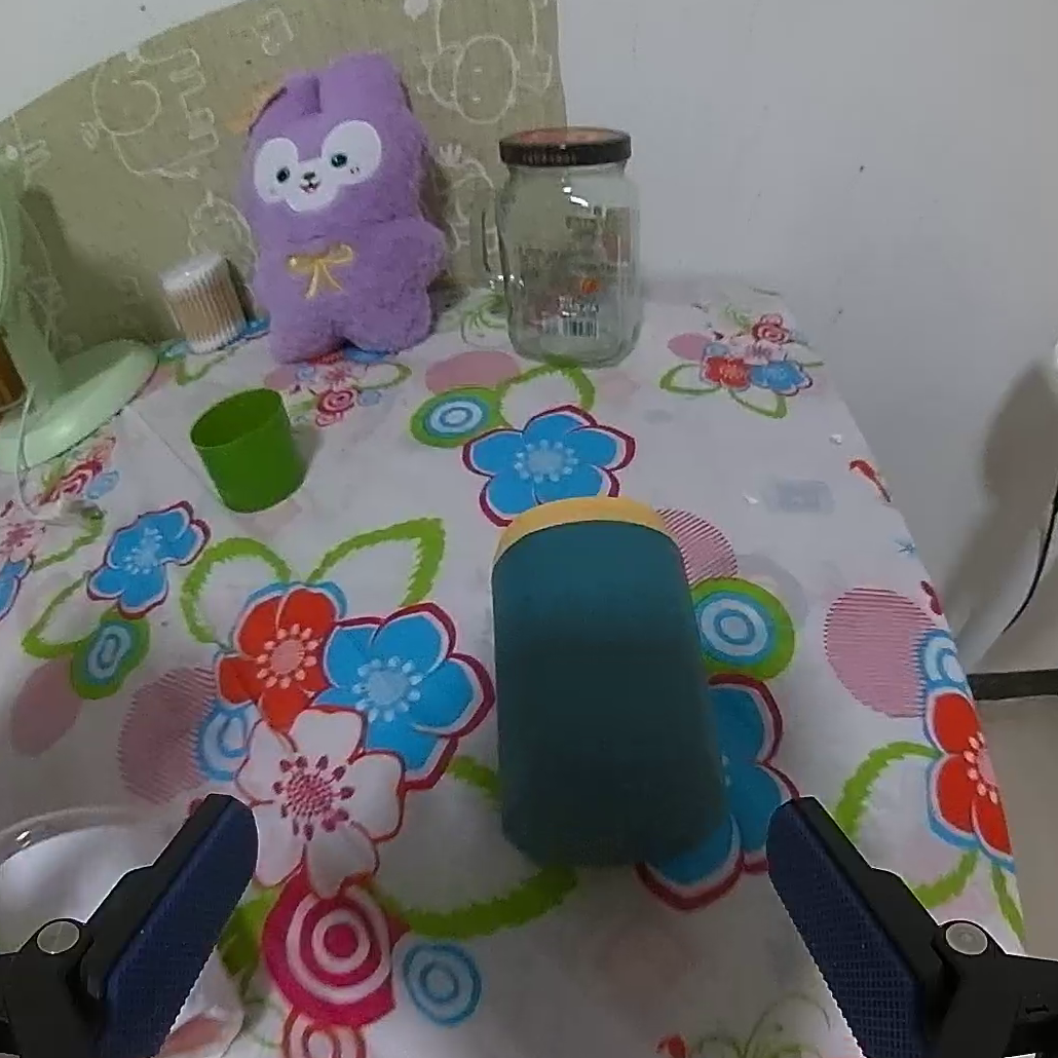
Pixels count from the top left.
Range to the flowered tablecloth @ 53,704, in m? 0.25 m
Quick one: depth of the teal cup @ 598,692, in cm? 17 cm
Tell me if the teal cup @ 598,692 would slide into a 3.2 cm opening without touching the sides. no
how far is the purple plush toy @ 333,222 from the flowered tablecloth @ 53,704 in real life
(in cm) 32 cm
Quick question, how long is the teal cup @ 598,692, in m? 0.12 m
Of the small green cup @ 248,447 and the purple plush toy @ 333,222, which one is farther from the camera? the purple plush toy
